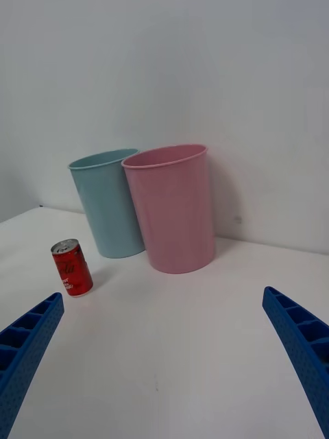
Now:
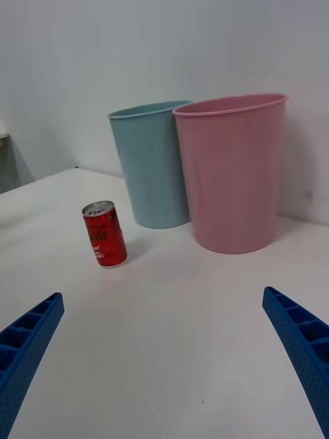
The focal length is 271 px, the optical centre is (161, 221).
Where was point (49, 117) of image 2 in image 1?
[9, 161]
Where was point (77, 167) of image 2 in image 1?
[41, 205]
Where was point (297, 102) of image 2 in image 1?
[218, 149]
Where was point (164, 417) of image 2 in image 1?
[130, 405]
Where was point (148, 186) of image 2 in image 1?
[107, 223]
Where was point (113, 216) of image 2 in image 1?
[78, 251]
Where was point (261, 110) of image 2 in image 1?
[187, 162]
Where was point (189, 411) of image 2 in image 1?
[148, 397]
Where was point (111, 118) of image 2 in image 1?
[71, 168]
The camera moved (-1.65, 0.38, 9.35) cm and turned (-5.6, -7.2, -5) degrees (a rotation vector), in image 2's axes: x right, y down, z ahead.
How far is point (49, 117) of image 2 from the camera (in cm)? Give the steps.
Same point in image 1: (9, 161)
Lens distortion: small
With the camera's turn undone = (9, 161) rotated by (5.6, 7.2, 5) degrees = (54, 126)
Disparity in y = 126 − 117 = 9 px, too small to triangulate
Depth by eye ≈ 106.6 cm
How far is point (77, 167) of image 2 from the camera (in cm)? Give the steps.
Same point in image 1: (41, 205)
Lens distortion: small
With the camera's turn undone = (41, 205) rotated by (5.6, 7.2, 5) degrees = (81, 171)
Disparity in x = 81 − 77 = 4 px, too small to triangulate
Depth by eye ≈ 107.9 cm
